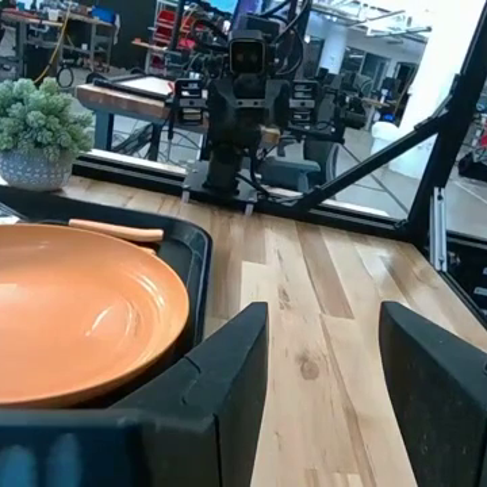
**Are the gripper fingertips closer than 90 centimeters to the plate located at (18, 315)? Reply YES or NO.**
YES

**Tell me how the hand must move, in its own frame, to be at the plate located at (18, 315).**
left: 23.8 centimeters, down: 12.3 centimeters, forward: 22.5 centimeters

